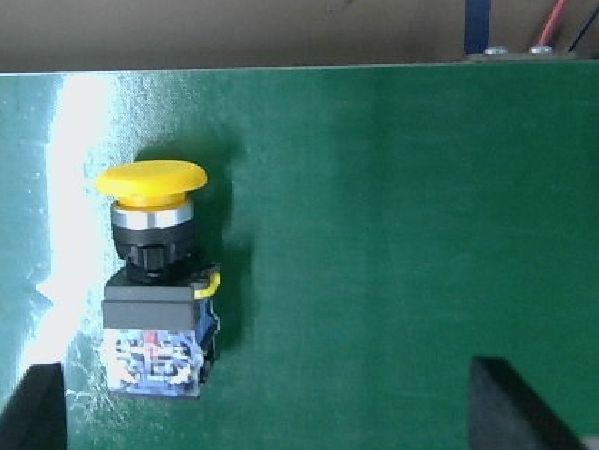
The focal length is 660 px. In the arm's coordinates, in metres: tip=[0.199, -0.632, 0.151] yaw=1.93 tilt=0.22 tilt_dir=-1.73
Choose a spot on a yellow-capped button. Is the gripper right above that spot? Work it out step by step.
Yellow-capped button: pixel (151, 185)
Spot straight below the gripper: (291, 290)
Gap right in the image ≈ -0.044 m
Gap up in the image ≈ 0.042 m
Image right, in the arm's axes = (cos(yaw), sin(yaw)) = (cos(1.93), sin(1.93)) = (-0.352, 0.936)
Image up, in the arm's axes = (-sin(yaw), cos(yaw)) = (-0.936, -0.352)
Move = gap right · image right + gap up · image up = -0.044 · (-0.352, 0.936) + 0.042 · (-0.936, -0.352) = (-0.024, -0.056) m
New position = tip + move = (0.199, -0.632) + (-0.024, -0.056) = (0.175, -0.688) m
Length of the move = √((-0.024)² + (-0.056)²) = 0.061 m
Lined up (within 0.02 m)? 0.061 ≥ 0.02, so no
